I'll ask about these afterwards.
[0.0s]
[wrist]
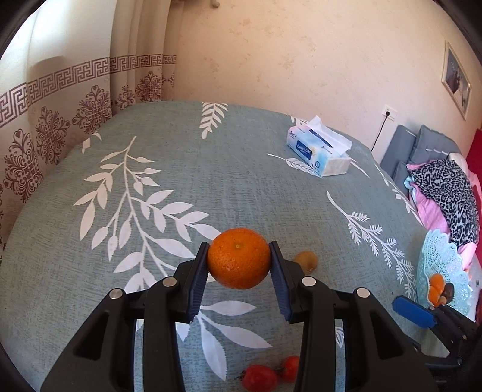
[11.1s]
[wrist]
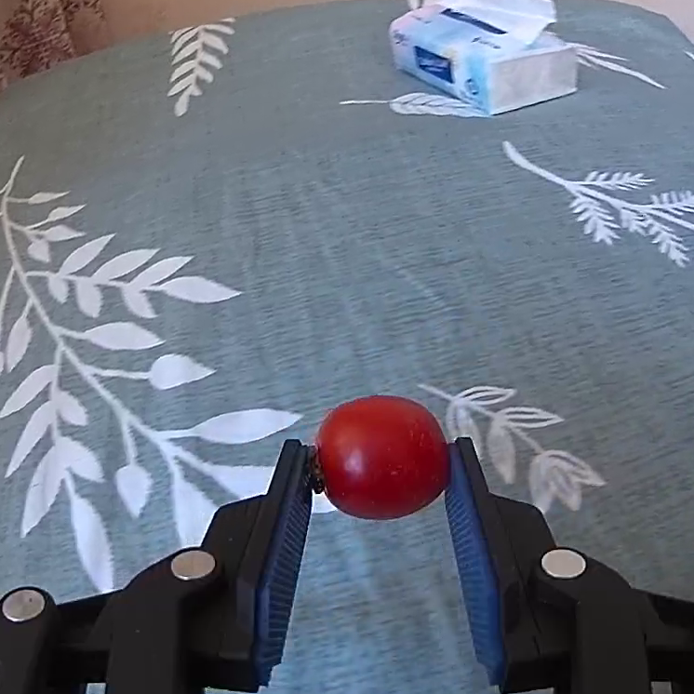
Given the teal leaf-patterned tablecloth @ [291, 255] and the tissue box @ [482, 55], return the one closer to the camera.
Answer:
the teal leaf-patterned tablecloth
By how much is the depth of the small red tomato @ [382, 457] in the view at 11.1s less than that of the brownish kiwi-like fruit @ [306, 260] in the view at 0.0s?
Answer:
6.5 cm
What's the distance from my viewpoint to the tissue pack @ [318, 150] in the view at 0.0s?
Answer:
31.3 cm
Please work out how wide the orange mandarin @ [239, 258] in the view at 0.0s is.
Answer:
3.8 cm
